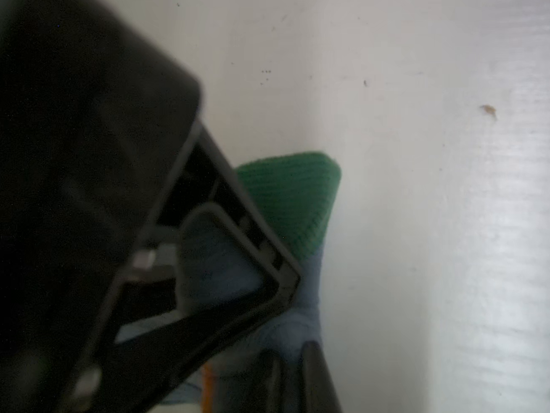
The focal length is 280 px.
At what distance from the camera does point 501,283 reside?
9.2 centimetres

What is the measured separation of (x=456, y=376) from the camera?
9.8 cm

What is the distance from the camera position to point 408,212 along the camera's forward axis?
10.2 centimetres

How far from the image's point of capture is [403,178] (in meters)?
0.102

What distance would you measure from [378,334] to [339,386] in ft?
0.086

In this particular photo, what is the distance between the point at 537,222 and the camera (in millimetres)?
87

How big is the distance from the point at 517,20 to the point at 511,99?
0.082 ft

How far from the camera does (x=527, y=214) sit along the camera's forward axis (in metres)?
0.088

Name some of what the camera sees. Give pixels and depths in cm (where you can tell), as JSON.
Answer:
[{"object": "grey-blue ribbed knit sock", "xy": [311, 289]}, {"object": "white tabletop", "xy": [458, 201], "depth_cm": 9.5}]

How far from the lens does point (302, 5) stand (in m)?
0.116

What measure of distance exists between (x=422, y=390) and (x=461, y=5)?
0.131 metres

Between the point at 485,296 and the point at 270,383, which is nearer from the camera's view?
the point at 270,383

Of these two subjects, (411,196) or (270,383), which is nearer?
(270,383)

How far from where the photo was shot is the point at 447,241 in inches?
3.83

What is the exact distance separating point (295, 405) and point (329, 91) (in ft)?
0.329

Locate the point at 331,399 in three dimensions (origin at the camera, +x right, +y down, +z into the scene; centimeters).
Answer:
(1.4, 4.2, 6.8)

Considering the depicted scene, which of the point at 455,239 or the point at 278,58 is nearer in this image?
the point at 455,239

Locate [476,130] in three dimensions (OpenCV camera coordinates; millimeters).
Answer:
(70, -25, 92)
